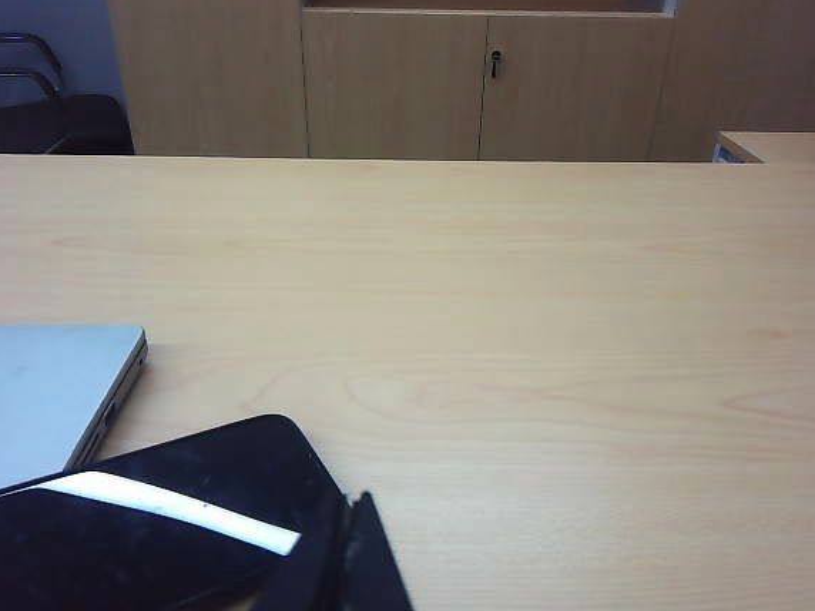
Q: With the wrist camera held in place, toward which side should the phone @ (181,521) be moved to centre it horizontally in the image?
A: right
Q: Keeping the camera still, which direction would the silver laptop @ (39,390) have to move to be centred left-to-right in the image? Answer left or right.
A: right
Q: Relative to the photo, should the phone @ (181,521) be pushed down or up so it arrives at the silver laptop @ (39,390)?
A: up
